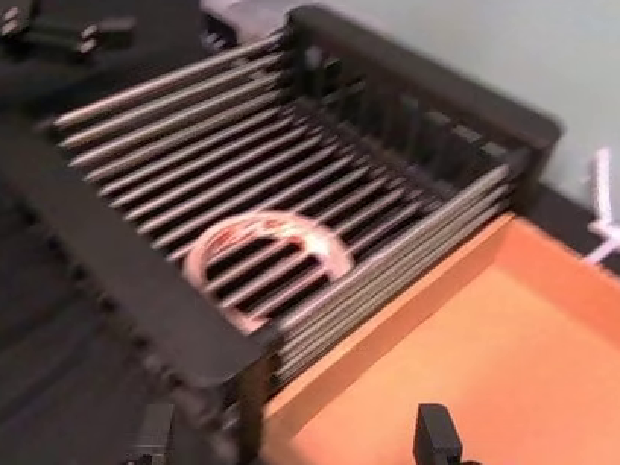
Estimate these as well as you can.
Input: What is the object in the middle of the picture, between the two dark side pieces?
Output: It's a pinkish ring-shaped object, possibly a roll of tape, lying in a rack with metal bars.
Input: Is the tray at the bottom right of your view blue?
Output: No, it's orange.
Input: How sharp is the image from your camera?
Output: It's rather blurry and grainy.
Input: Of the point at (128, 281) and the point at (546, 385), which sits deeper in the scene? Reply in plain English.
Output: Of the pair the point at (128, 281) and the point at (546, 385), the one farther out is the point at (546, 385).
